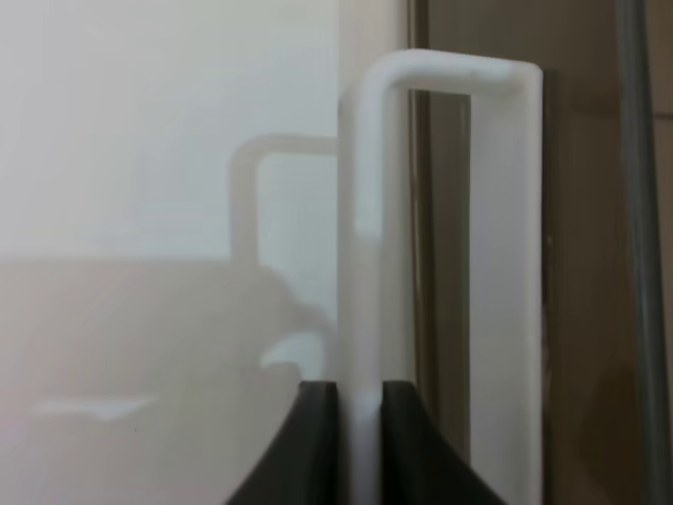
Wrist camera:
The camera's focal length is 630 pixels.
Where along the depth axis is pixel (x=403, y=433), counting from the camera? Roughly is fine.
approx. 0.10 m

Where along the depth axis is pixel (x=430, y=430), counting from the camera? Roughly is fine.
approx. 0.10 m

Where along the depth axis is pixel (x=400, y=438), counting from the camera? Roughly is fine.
approx. 0.10 m

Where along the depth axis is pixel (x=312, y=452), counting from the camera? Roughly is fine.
approx. 0.09 m

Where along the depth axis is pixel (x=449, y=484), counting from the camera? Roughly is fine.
approx. 0.08 m

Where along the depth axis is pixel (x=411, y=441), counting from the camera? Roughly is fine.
approx. 0.09 m

